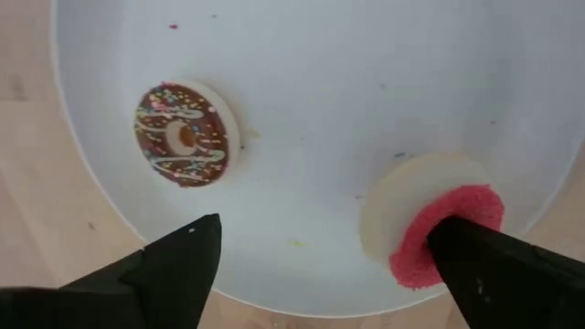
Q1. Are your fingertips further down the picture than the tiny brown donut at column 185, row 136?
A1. Yes.

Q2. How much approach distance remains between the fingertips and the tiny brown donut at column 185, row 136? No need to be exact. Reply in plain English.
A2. Along the tool axis, the tiny brown donut at column 185, row 136 sits beyond the tool tip by 1 inch.

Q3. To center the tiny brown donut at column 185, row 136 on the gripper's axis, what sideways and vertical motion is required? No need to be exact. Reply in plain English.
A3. The sideways and vertical offset from the gripper's axis to the tiny brown donut at column 185, row 136 is 2 inches left and 1 inch up.

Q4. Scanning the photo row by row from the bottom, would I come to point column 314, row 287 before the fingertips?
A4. Yes.

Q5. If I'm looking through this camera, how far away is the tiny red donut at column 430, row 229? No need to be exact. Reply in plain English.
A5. The camera is separated from the tiny red donut at column 430, row 229 by 4 inches.

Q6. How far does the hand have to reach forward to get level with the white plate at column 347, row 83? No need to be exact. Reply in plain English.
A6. Looking down the gripper's axis, the fingertips are behind the white plate at column 347, row 83 by 1 inch.

